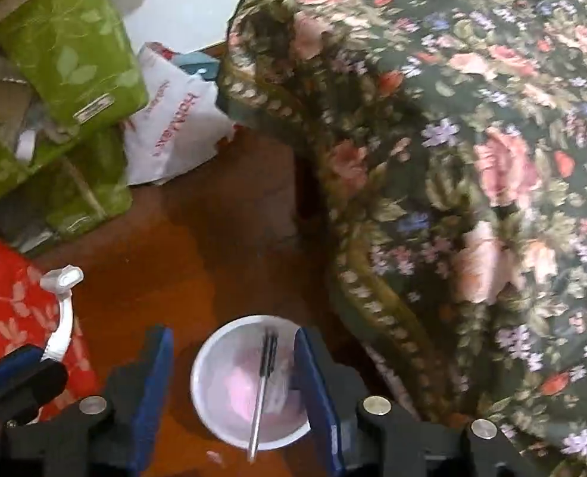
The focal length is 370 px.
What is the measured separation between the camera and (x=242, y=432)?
47.3 cm

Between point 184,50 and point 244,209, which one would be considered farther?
point 184,50

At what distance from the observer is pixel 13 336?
1.357ft

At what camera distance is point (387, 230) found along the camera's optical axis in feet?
0.94

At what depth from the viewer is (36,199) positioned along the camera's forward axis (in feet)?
1.99

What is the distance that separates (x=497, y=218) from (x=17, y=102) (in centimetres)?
57.9

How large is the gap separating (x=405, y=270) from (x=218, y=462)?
0.51 meters

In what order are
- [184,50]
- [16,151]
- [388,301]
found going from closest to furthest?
[388,301] < [16,151] < [184,50]

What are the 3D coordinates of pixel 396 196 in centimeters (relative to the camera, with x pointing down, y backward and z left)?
(-3.2, -27.6, -8.0)

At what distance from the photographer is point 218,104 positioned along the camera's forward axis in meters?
0.45

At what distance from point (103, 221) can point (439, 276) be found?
743 mm

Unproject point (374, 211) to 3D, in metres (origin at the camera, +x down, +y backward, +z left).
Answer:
(-0.022, -0.295, -0.066)

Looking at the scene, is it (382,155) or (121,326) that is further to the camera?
(121,326)

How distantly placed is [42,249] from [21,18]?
626 millimetres

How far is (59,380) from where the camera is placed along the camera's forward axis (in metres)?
0.12

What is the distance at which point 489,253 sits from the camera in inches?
9.23

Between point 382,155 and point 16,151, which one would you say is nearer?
point 382,155

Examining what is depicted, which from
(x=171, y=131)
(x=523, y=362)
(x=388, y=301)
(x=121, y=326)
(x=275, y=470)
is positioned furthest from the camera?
(x=171, y=131)

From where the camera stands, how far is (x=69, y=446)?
0.179 ft

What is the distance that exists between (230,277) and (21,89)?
0.51 meters

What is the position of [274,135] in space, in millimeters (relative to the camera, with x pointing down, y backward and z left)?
(-131, -454, 22)

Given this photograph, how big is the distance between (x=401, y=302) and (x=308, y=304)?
39.4 centimetres

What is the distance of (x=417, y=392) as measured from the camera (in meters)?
0.32
